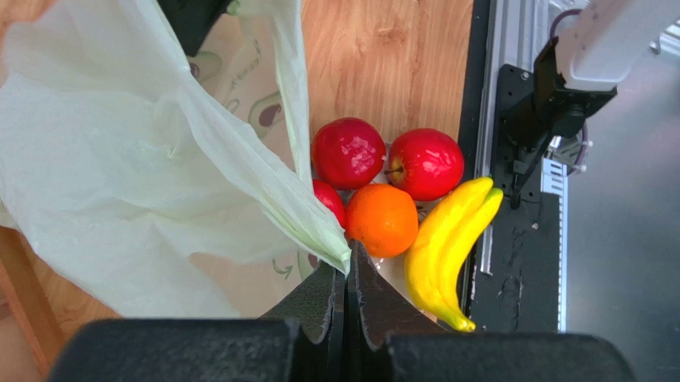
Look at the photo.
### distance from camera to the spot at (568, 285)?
about 47.7cm

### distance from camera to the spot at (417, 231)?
about 39.2cm

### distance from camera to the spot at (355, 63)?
about 50.5cm

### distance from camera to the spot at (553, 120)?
about 42.4cm

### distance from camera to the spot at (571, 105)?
about 40.3cm

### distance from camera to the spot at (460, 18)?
about 57.0cm

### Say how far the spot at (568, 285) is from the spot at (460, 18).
about 39.9cm

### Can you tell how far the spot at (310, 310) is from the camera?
about 8.2cm

